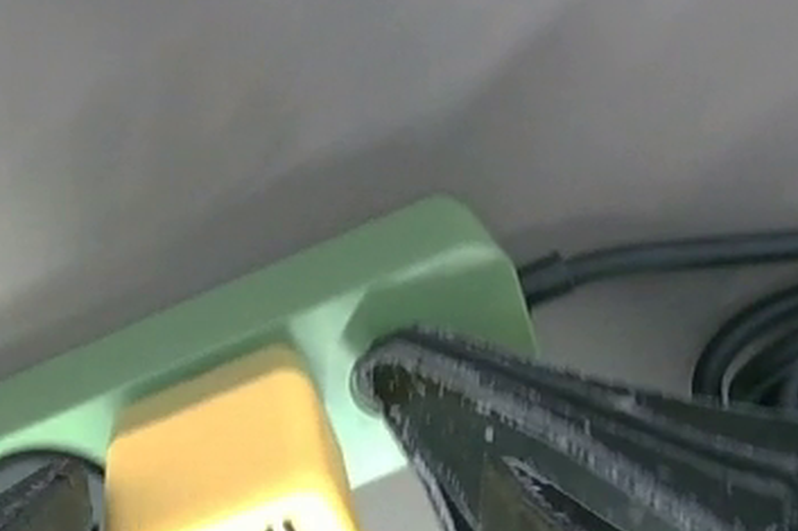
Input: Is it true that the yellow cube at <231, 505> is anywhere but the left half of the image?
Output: no
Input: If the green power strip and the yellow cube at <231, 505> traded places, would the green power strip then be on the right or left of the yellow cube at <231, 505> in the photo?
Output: left
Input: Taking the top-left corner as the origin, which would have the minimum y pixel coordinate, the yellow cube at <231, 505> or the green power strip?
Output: the green power strip
